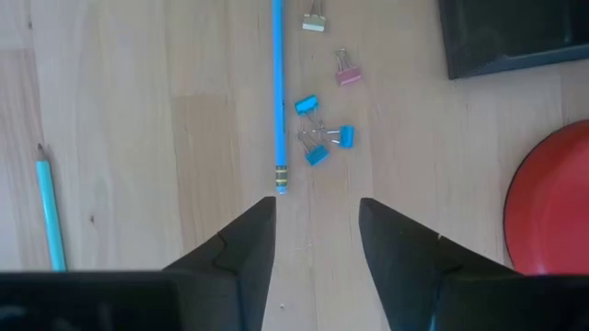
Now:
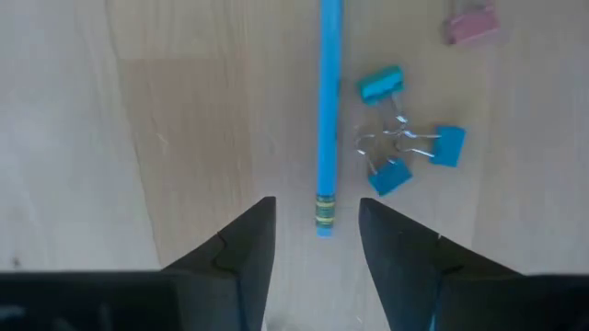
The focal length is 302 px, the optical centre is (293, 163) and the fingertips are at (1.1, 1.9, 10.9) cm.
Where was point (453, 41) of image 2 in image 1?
[340, 83]
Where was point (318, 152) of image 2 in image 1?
[275, 140]
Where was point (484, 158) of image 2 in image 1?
[369, 143]
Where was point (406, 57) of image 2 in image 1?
[318, 91]
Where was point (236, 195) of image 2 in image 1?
[230, 170]
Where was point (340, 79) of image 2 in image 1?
[284, 102]
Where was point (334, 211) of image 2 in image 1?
[287, 175]
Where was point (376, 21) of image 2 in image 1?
[301, 74]
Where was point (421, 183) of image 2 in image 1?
[335, 157]
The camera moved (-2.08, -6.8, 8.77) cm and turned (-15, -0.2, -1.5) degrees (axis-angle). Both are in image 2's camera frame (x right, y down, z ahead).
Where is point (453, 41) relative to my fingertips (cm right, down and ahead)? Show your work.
Same point in image 1: (340, 83)
Lens distortion: small
Corrected for the turn = (340, 83) rotated by (15, 0.2, 1.5) degrees = (350, -9)
Parallax in x = 350 - 453 = -103 px
Pixels from centre = 350 - 293 = 57 px
Depth = (focal length * move right - pixels from centre * move ahead) / parallax = (302 * (-2.08) - 57 * 8.77) / (-103) = (-628.16 - 499.89) / (-103) = -1128.05 / (-103) = 11.0 cm
Right of the camera = (x - centre x) * depth / focal length = (453 - 293) * 11.0 / 302 = 5.8 cm
Down from the camera = (y - centre y) * depth / focal length = (41 - 163) * 11.0 / 302 = -4.4 cm
Offset = (right, down, depth) - fingertips = (5.8, -4.4, 11.0) - (1.1, 1.9, 10.9) = (4.7, -6.3, 0.1) cm
Would the fingertips close on that exact spot? no
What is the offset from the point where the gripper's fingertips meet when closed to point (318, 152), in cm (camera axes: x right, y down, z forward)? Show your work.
Same point in image 1: (275, 140)
Lens distortion: small
Corrected for the turn = (275, 140) rotated by (15, 0.2, 1.5) degrees = (277, 56)
Parallax in y = 56 - 152 = -96 px
Pixels from centre = 56 - 163 = -107 px
Depth = (focal length * move down - pixels from centre * move ahead) / parallax = (302 * (-6.8) - (-107) * 8.77) / (-96) = (-2053.6 - (-938.39)) / (-96) = -1115.21 / (-96) = 11.6 cm
Right of the camera = (x - centre x) * depth / focal length = (318 - 293) * 11.6 / 302 = 1.0 cm
Down from the camera = (y - centre y) * depth / focal length = (152 - 163) * 11.6 / 302 = -0.4 cm
Offset = (right, down, depth) - fingertips = (1.0, -0.4, 11.6) - (1.1, 1.9, 10.9) = (-0.1, -2.3, 0.7) cm
Would the fingertips close on that exact spot? no
